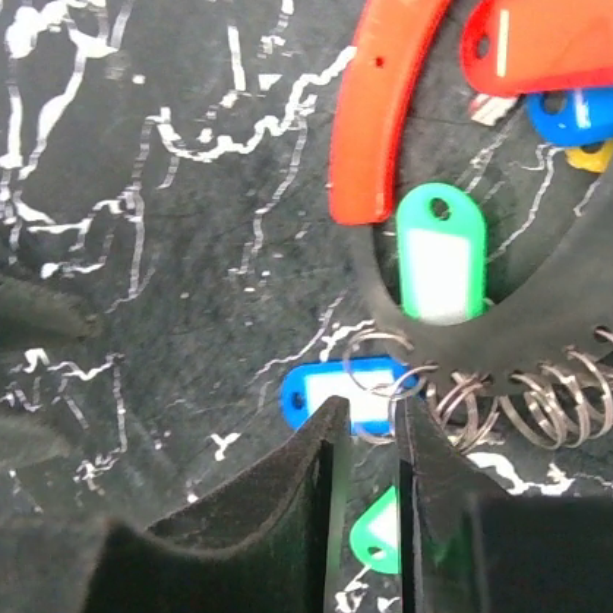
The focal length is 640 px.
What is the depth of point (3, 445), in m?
0.13
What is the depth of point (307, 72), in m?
0.17
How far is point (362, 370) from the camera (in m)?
0.19
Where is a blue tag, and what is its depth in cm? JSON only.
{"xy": [580, 116], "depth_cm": 13.6}
